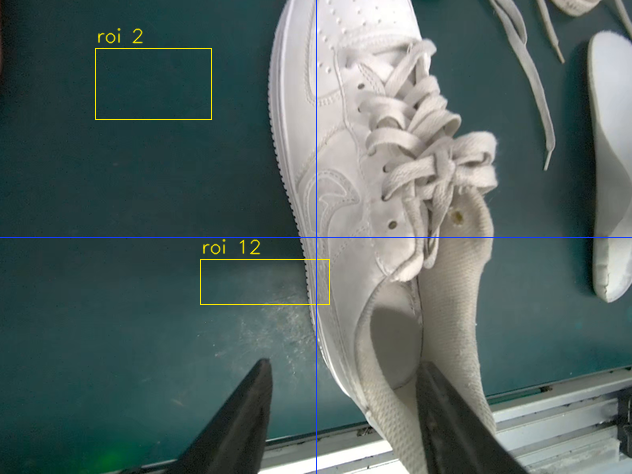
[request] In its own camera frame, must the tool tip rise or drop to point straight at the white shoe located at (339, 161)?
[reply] up
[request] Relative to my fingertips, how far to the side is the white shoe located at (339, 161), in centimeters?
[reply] 0.4 to the left
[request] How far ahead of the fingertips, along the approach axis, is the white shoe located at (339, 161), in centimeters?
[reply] 8.1
